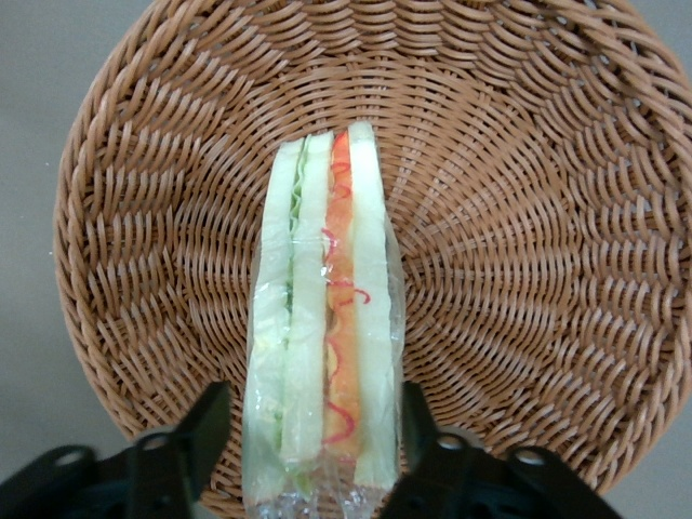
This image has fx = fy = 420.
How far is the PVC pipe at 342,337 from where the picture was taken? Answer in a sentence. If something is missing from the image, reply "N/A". N/A
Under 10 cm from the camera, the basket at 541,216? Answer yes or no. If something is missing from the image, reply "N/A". no
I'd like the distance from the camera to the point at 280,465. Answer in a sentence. The point at 280,465 lies at roughly 12.4 cm from the camera.
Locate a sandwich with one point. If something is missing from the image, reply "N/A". 320,323
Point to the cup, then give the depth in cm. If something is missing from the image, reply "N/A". N/A
